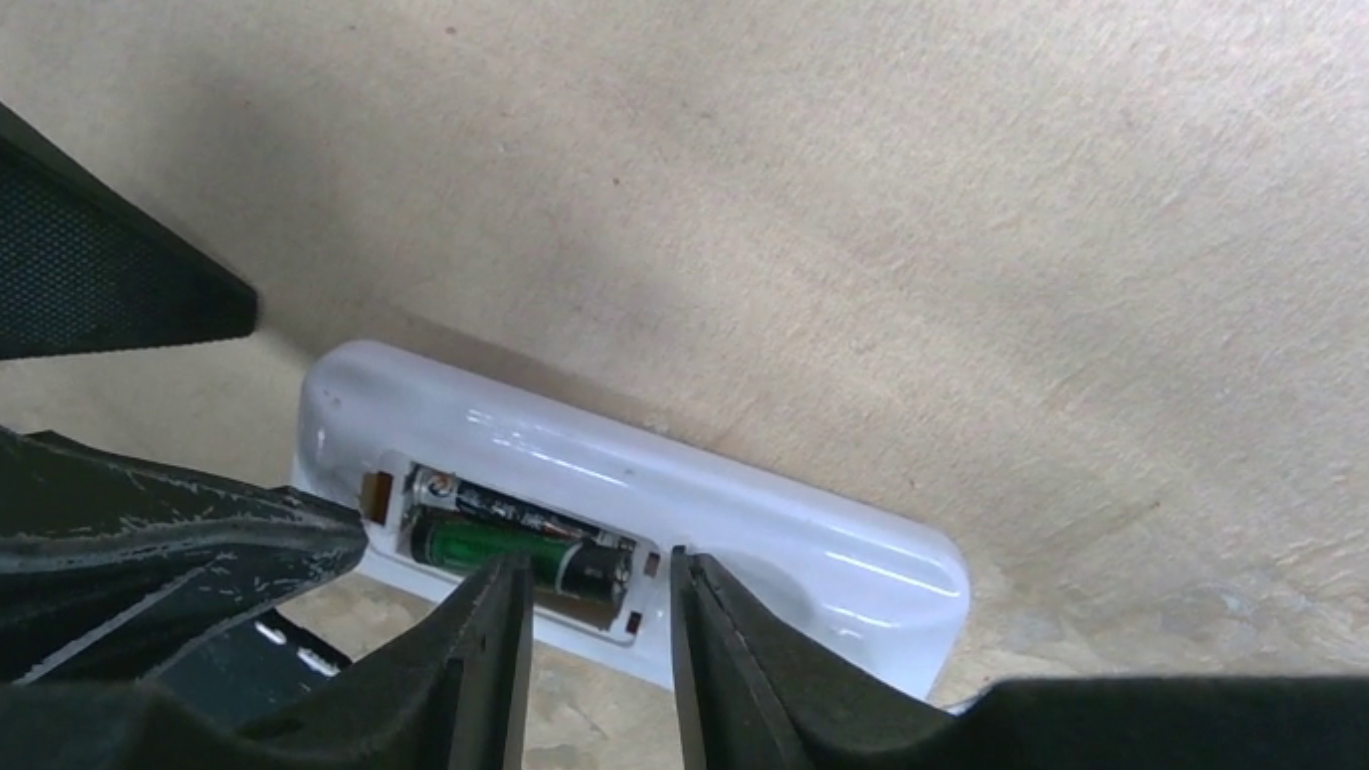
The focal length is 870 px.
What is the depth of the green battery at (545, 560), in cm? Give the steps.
Actual span ≈ 4.2 cm
Endpoints: (413, 533), (627, 578)
Span in the image = √((627 − 413)² + (578 − 533)²) = 219 px
Distance from the camera = focal length × actual span / span in the image = 870 × 4.2 / 219 = 16.7 cm
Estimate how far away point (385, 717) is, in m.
0.075
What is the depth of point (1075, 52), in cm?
13.3
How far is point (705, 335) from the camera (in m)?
0.163
